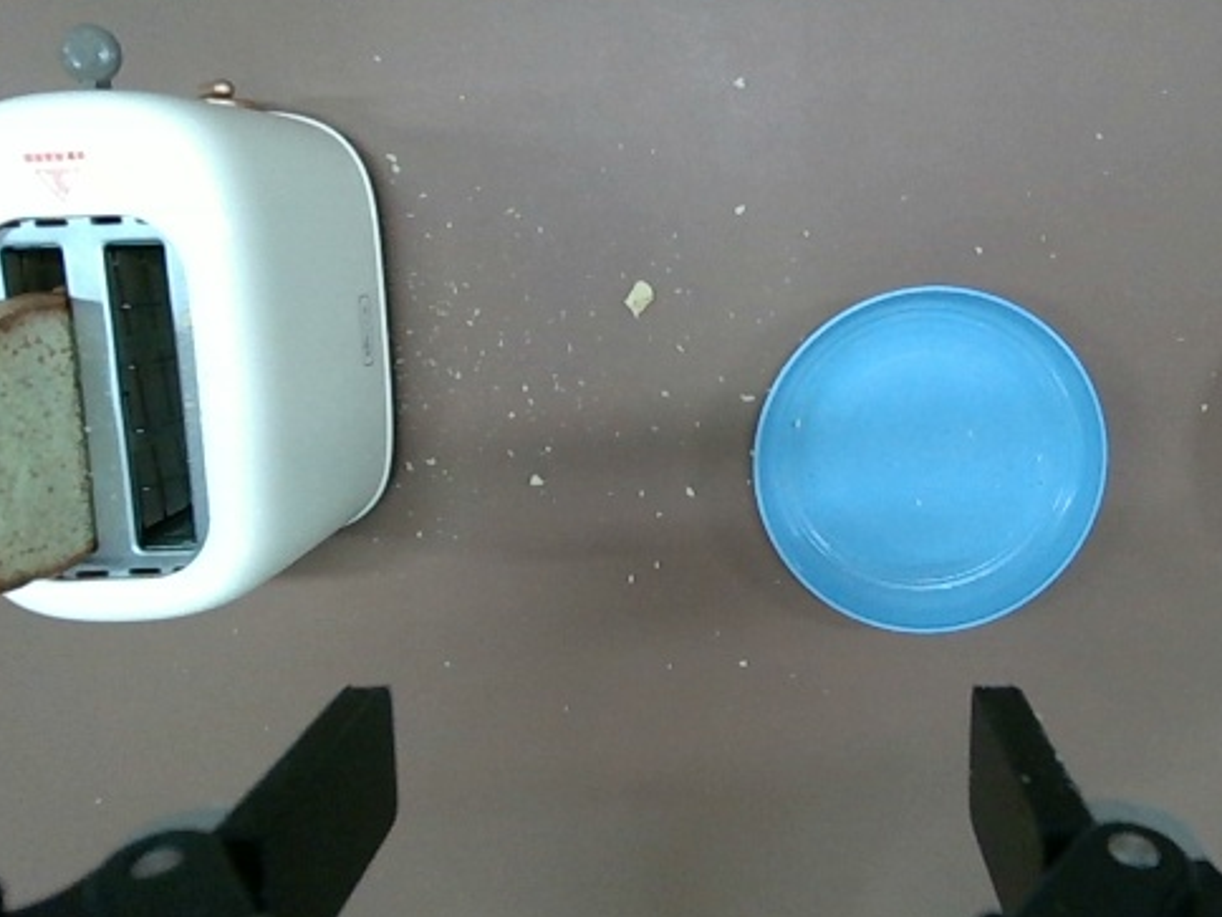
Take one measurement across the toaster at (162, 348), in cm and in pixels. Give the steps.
Actual size ~ 21.5 cm
Opposite edges: (143, 91), (182, 615)
Apparent size = sqrt((182 - 143)**2 + (615 - 91)**2) = 525 px
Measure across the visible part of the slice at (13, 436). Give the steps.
Actual size ~ 10.8 cm
Opposite edges: (13, 299), (13, 587)
Apparent size = 587 - 299 = 288 px
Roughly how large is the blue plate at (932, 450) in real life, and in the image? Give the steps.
Actual size ~ 19.7 cm
Opposite edges: (756, 459), (1107, 459)
Apparent size = 1107 - 756 = 351 px
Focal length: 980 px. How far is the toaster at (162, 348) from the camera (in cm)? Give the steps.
Distance = focal length * actual size / apparent size = 980 * 21.5 / 525 = 40.1 cm
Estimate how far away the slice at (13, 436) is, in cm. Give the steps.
Distance = focal length * actual size / apparent size = 980 * 10.8 / 288 = 36.8 cm
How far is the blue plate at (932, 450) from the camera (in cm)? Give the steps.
Distance = focal length * actual size / apparent size = 980 * 19.7 / 351 = 55.0 cm
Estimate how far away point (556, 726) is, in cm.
58.7
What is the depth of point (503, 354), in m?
0.56
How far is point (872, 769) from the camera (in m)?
0.59
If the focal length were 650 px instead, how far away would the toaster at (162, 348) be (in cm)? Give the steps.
Distance = focal length * actual size / apparent size = 650 * 21.5 / 525 = 26.6 cm
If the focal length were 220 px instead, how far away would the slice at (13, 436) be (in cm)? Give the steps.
Distance = focal length * actual size / apparent size = 220 * 10.8 / 288 = 8.2 cm
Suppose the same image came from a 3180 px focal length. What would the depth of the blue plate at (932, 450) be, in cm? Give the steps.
Distance = focal length * actual size / apparent size = 3180 * 19.7 / 351 = 178.5 cm
